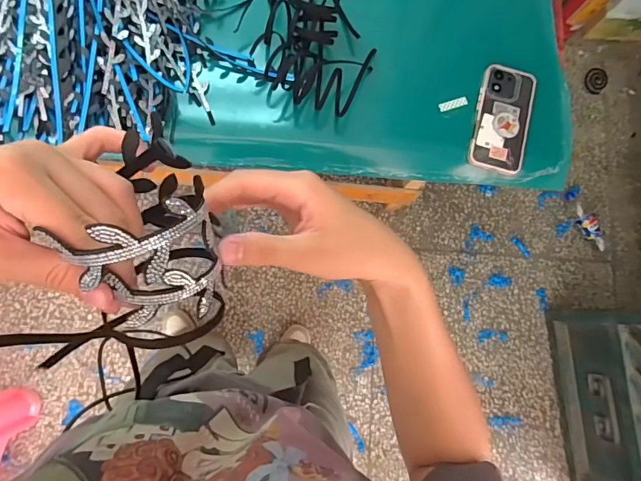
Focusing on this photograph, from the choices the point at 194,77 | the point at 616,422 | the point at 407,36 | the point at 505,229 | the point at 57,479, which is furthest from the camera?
the point at 505,229

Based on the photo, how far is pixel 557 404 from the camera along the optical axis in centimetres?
130.7

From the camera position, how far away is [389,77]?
2.142 feet

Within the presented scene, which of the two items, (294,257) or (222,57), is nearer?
(294,257)

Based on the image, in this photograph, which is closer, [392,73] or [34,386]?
[392,73]

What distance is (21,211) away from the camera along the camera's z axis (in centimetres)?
18.0

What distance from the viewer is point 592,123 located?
1489 mm

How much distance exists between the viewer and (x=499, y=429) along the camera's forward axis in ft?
4.27

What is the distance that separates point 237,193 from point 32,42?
50.7 cm

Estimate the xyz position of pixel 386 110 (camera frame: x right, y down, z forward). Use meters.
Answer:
(0.101, -0.199, 0.645)

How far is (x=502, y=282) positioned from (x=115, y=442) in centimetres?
131.0

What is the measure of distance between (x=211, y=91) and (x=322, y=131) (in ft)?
0.57

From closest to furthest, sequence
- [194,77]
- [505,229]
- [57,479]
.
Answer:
[57,479] → [194,77] → [505,229]

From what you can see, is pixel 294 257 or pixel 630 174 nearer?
pixel 294 257

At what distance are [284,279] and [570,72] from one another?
123.0cm

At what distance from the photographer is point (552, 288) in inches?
53.97

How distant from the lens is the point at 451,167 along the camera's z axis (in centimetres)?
63.0

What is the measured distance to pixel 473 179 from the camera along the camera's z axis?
633mm

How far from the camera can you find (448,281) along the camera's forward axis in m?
1.35

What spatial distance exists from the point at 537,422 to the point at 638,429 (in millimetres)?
308

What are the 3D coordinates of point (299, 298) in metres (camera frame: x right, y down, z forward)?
(-0.065, 0.182, 1.314)

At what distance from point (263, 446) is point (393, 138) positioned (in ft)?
1.57

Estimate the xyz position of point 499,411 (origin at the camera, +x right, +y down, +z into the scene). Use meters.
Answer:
(0.549, 0.525, 1.311)
